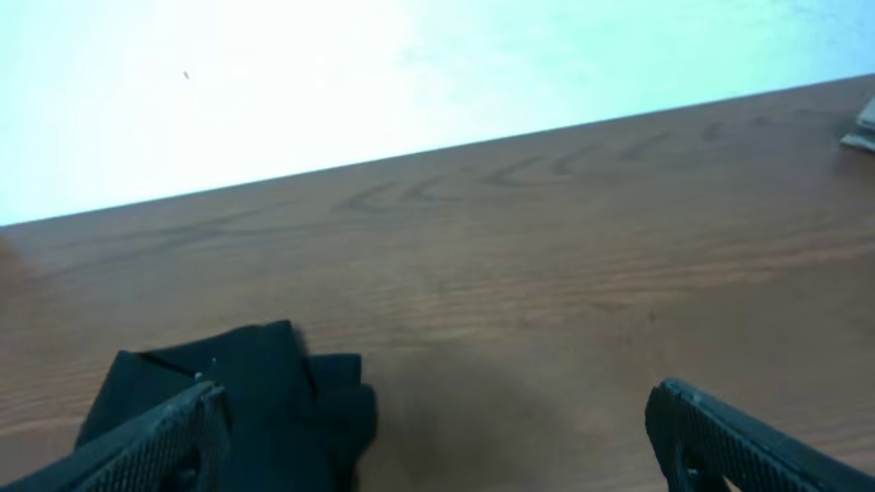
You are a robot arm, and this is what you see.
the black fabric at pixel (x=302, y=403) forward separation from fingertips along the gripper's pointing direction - 8 inches
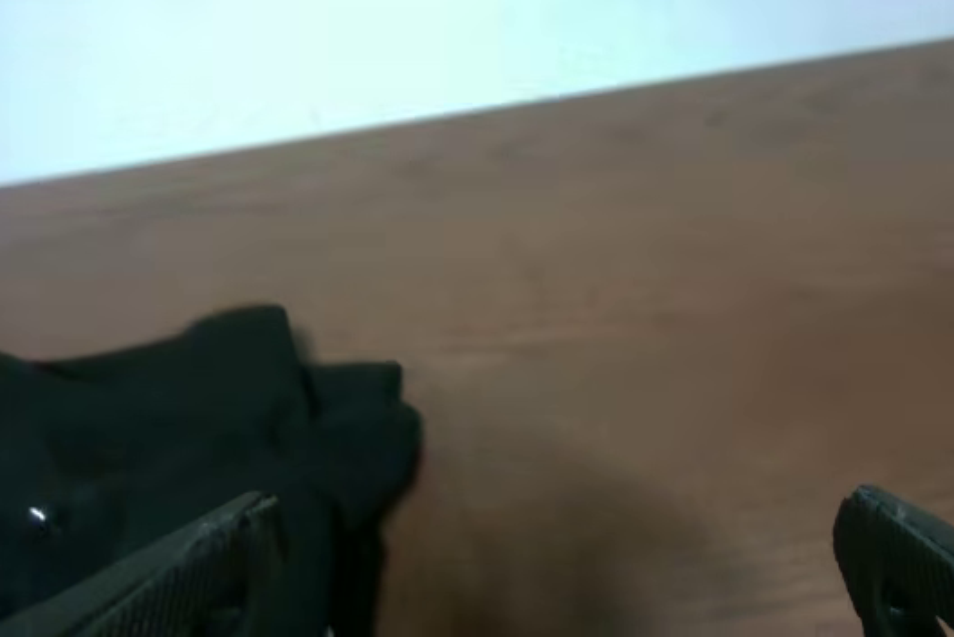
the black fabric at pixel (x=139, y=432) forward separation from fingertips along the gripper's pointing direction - 6 inches
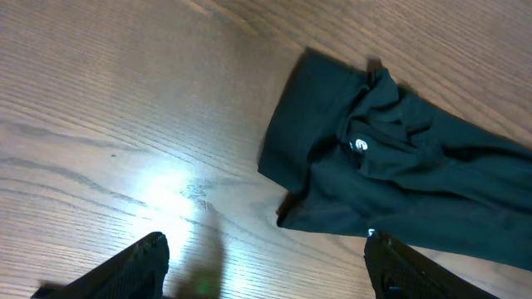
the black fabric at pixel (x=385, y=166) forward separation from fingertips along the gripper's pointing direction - 10 inches
